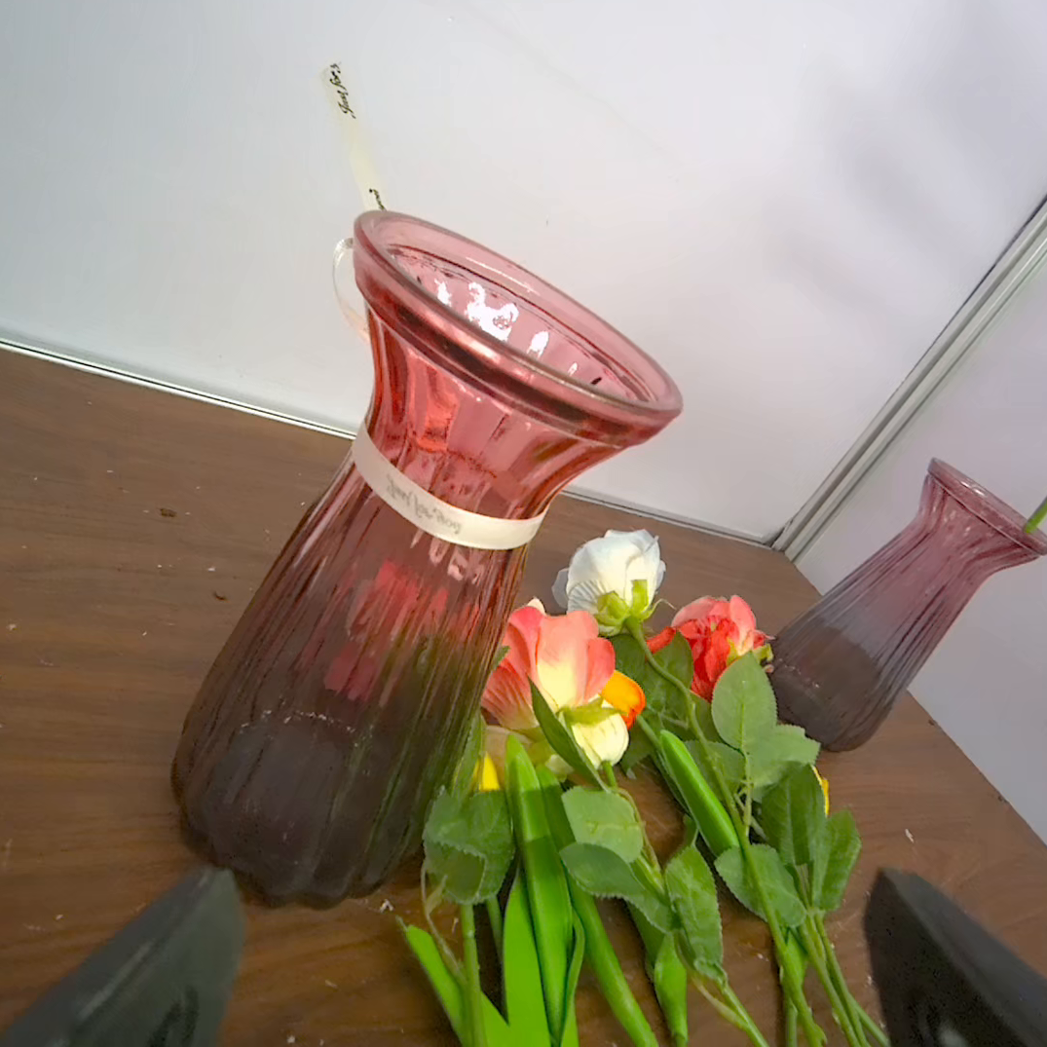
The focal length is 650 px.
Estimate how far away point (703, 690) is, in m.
0.424
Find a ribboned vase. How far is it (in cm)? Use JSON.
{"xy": [399, 586], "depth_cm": 19.0}
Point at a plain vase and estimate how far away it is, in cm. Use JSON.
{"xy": [894, 608], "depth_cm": 49.0}
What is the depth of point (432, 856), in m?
0.245
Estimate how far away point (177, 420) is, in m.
0.434
